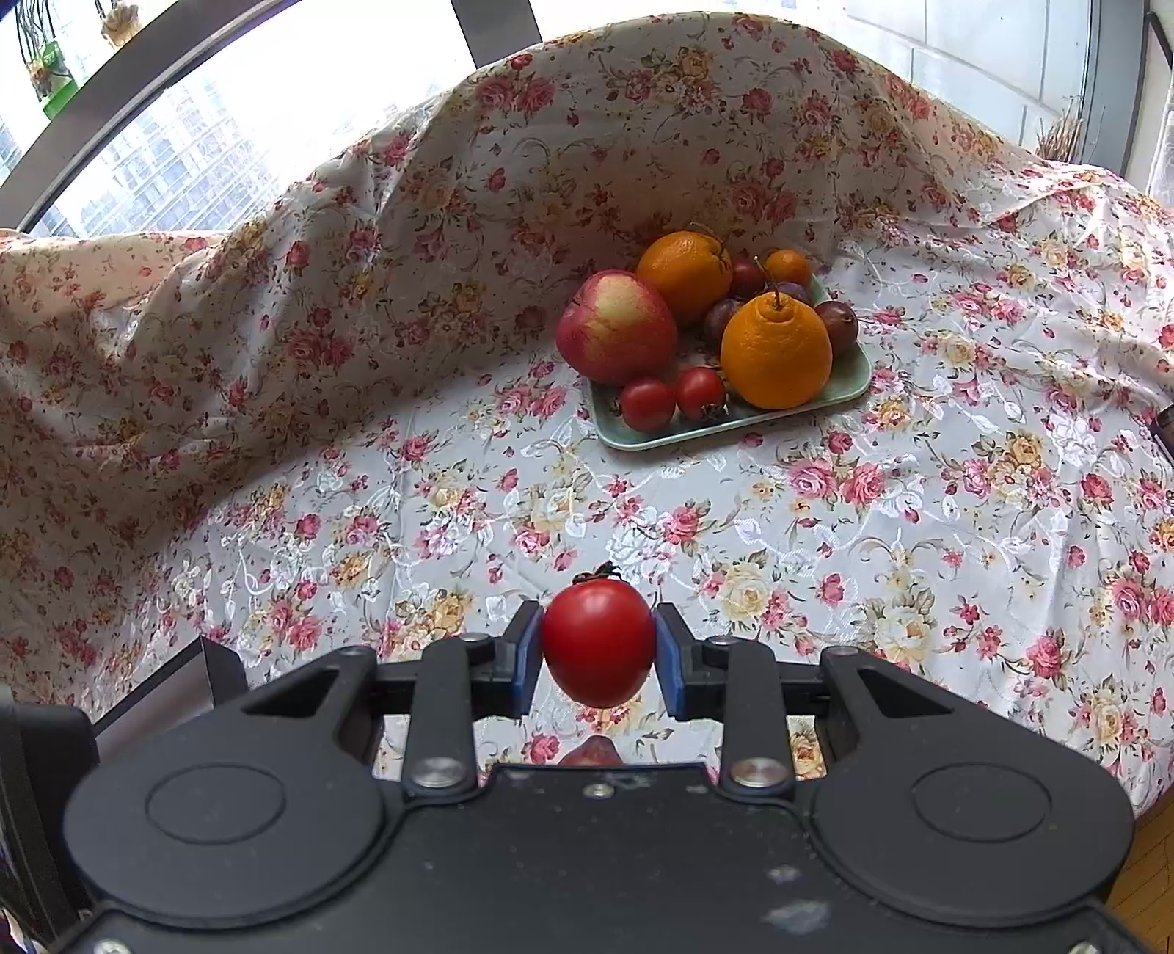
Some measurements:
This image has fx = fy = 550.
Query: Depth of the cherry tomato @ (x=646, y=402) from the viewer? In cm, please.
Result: 32.6 centimetres
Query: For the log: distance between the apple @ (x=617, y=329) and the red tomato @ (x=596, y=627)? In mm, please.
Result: 229 millimetres
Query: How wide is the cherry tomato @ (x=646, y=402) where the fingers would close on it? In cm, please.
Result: 3.3 centimetres
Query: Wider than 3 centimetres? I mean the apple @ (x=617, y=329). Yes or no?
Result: yes
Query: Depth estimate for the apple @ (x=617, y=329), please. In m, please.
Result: 0.314 metres
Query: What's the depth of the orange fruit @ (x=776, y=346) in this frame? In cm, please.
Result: 28.6 centimetres
